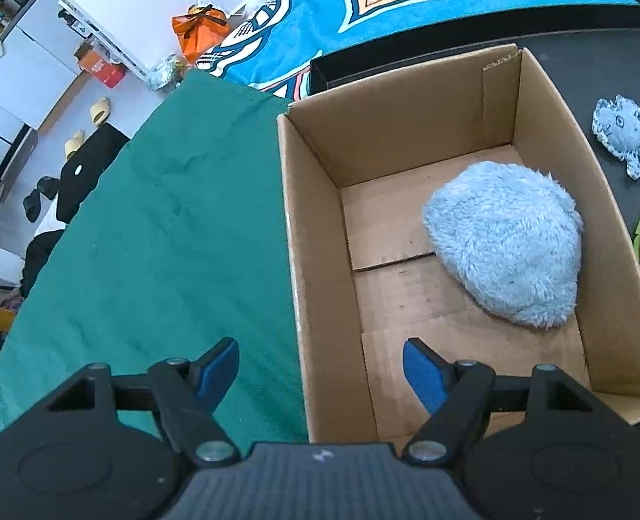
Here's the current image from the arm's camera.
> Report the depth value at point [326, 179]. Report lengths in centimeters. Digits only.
24.4
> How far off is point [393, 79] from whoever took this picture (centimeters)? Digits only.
18.0
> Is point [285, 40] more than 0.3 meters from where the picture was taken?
Yes.
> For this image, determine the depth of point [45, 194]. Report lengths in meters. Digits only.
1.411
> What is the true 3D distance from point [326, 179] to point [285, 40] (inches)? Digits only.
9.9
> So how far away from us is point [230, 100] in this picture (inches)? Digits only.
15.1
